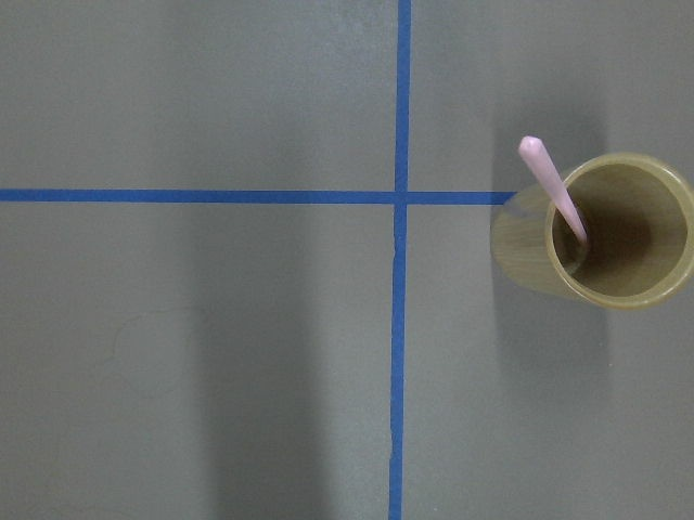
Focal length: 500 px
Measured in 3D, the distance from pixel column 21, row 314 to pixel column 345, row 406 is 11 in.
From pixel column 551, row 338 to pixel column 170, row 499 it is 13 in.
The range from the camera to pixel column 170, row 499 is 16 in.
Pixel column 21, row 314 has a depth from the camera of 16 in.
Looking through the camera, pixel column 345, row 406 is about 15 in away.
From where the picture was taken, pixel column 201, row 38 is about 16 in away.
